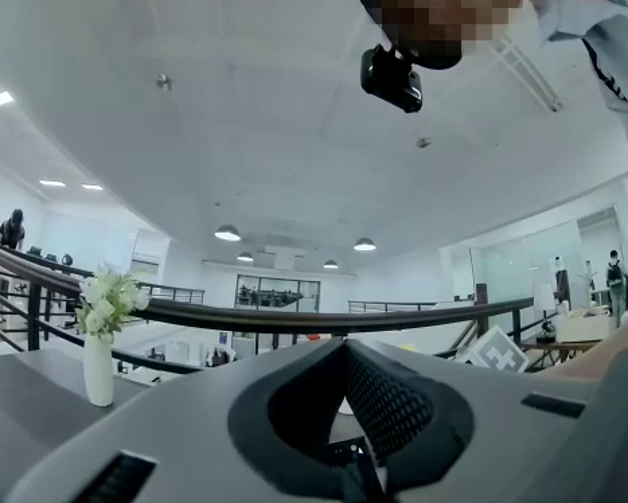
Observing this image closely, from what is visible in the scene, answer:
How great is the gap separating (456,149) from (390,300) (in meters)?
3.896

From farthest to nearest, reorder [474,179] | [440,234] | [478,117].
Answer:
1. [440,234]
2. [474,179]
3. [478,117]

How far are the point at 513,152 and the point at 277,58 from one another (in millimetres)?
3266

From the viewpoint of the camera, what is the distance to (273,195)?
171.00 inches

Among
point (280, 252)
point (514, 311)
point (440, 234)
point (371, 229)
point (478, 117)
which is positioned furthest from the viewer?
point (280, 252)

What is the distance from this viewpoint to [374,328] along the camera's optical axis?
74.9 centimetres

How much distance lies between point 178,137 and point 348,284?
5.708 metres

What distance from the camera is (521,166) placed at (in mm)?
1738

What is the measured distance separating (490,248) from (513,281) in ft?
3.113

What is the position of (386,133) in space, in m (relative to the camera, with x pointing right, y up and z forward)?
(1.003, 1.698, 2.515)

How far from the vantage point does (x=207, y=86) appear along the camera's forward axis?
79.00 inches

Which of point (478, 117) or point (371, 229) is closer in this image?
point (478, 117)

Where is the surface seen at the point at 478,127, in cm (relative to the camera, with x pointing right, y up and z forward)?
(224.7, 175.2, 198.1)

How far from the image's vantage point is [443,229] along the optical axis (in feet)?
10.296

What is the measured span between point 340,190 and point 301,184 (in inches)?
31.17

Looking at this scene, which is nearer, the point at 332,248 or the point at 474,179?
the point at 474,179

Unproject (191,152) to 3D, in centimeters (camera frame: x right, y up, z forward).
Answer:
(-217.8, 166.3, 312.7)

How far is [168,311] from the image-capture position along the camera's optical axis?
61.1 centimetres

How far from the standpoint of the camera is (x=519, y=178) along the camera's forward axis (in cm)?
178.3

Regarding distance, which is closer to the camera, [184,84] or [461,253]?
[184,84]

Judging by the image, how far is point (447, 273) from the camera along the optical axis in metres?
3.539

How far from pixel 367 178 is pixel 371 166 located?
327 millimetres

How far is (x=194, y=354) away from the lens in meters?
5.568
